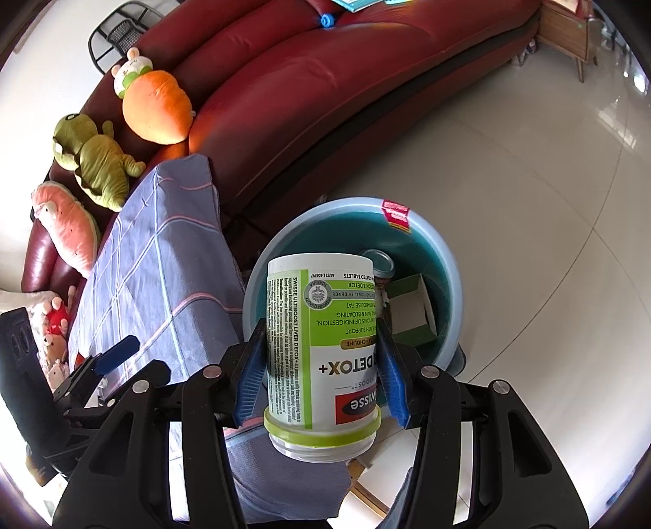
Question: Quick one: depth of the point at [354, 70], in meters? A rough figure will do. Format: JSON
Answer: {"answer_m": 0.43}

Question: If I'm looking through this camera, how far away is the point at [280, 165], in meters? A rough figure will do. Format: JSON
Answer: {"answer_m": 0.53}

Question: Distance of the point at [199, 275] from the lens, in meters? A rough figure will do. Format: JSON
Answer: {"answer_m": 0.28}

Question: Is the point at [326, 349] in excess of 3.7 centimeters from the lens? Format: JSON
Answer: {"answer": true}

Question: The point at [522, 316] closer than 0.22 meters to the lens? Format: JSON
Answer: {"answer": false}

